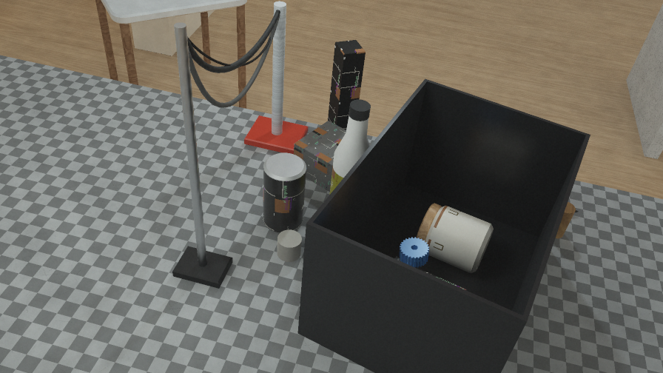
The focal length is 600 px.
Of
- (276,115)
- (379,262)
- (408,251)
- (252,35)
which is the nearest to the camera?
(379,262)

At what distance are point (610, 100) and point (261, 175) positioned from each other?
1995mm

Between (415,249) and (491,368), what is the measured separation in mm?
235

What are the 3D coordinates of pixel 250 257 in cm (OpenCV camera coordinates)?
(-12.6, 11.1, 92.8)

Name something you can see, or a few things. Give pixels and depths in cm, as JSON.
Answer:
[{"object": "jar", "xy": [455, 237], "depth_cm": 89.4}, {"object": "can", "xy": [283, 192], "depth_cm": 90.6}, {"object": "gear", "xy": [414, 251], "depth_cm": 85.8}, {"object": "box", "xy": [345, 80], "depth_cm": 106.0}]

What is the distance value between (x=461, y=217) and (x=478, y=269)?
98 mm

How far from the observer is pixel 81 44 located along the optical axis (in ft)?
8.251

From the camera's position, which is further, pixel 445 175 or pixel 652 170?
pixel 652 170

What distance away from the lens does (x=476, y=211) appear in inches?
41.00

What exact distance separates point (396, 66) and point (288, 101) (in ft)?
1.818

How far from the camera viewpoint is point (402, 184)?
3.523 feet

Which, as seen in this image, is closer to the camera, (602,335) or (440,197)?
(602,335)

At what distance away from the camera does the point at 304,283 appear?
757 millimetres

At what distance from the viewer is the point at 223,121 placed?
1.185 meters

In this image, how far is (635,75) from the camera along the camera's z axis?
8.395 feet

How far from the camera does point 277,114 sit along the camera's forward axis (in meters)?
1.108

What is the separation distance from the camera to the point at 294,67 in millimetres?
2519

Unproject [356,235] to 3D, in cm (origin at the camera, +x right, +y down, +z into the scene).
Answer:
(3.8, 7.5, 90.2)
